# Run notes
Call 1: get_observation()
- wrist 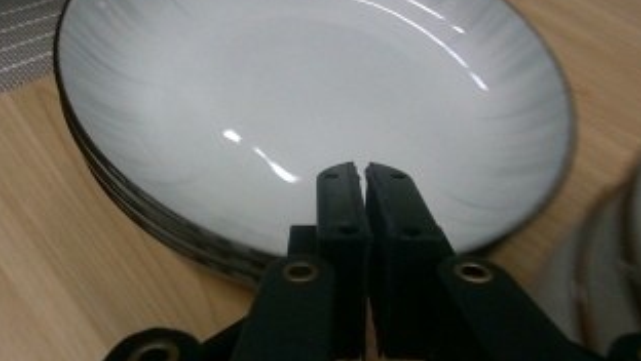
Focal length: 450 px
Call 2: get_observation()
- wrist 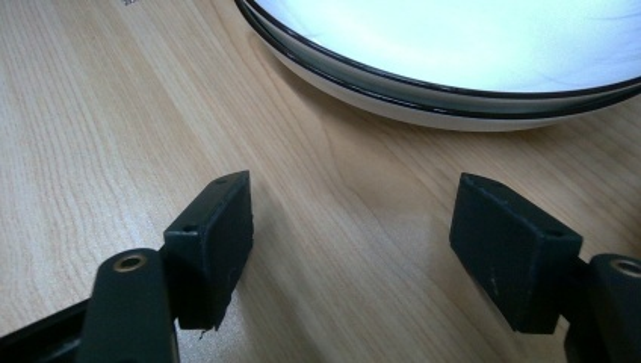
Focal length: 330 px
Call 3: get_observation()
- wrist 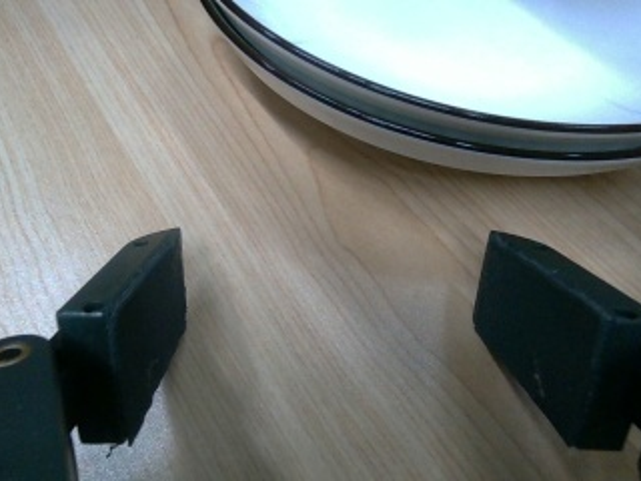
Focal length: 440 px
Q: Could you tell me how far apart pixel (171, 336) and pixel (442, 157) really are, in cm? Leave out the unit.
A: 6.8
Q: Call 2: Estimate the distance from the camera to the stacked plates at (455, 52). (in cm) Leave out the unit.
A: 13.5
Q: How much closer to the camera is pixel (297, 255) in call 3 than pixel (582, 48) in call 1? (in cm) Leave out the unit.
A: 17.0
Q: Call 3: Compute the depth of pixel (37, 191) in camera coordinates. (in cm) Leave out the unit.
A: 11.6
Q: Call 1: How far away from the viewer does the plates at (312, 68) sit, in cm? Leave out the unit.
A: 20.3
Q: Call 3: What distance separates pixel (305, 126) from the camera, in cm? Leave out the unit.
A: 13.3
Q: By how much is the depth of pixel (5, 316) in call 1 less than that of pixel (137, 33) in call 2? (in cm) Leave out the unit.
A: 2.4
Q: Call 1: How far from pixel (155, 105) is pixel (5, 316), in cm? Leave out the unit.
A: 8.8
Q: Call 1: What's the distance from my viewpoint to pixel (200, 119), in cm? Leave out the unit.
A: 17.8
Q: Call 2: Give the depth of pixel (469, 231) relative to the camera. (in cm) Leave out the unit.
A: 8.3
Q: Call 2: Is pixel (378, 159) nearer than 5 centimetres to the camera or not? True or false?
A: false
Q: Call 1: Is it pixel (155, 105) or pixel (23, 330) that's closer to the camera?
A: pixel (23, 330)
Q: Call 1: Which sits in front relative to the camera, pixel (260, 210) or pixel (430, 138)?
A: pixel (260, 210)
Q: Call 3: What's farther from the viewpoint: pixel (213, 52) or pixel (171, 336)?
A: pixel (213, 52)
